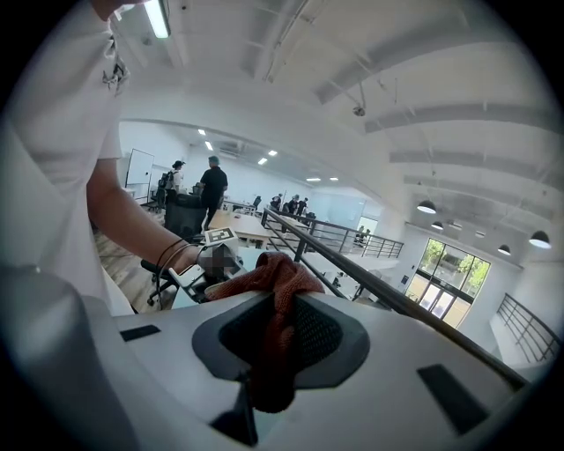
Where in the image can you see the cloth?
(275, 282)

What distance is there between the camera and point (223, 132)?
1.952 metres

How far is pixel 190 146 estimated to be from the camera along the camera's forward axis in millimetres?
4847

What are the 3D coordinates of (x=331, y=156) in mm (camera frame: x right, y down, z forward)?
(1123, -1592, 2769)

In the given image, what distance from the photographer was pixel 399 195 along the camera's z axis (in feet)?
13.493

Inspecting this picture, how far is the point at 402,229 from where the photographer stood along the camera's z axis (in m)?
5.281

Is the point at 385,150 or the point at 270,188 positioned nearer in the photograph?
the point at 385,150

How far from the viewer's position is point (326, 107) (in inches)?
92.23

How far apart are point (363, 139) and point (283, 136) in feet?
7.603

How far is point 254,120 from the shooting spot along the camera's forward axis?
202.3 centimetres

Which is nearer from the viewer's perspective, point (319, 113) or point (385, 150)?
point (319, 113)

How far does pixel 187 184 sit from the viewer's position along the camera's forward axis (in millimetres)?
5249

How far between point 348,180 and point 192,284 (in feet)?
12.481

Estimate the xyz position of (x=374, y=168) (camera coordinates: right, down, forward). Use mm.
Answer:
(2678, -1669, 3299)

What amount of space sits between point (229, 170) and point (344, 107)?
17.672 ft

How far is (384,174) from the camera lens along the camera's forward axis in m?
3.514

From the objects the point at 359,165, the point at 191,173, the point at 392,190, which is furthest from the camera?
the point at 191,173

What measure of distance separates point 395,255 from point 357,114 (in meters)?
6.899
